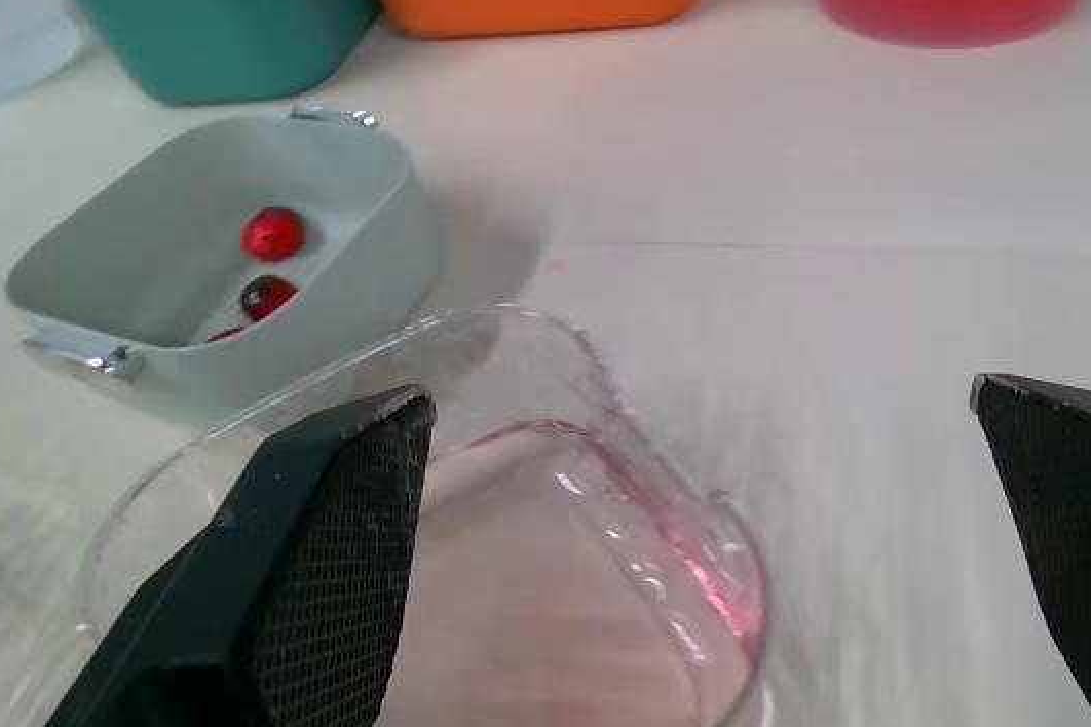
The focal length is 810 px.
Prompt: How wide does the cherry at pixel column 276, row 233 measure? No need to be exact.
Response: around 29 mm

